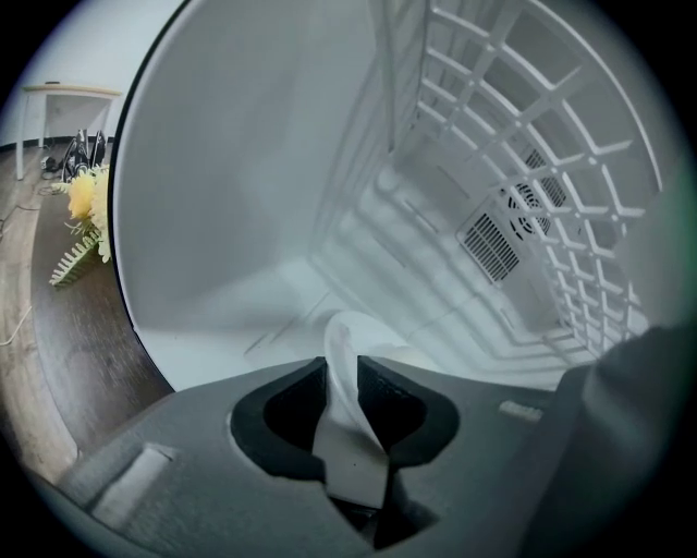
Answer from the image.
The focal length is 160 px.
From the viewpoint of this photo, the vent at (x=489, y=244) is 0.174 m away.
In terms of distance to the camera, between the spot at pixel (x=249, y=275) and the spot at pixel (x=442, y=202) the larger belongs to the spot at pixel (x=442, y=202).
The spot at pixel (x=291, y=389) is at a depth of 0.066 m.
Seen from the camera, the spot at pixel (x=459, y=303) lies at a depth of 0.204 m.
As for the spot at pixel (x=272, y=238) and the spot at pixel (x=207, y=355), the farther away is the spot at pixel (x=272, y=238).
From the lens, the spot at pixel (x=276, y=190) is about 0.077 m away.
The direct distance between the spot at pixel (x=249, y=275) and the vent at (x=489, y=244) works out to 0.269 m.
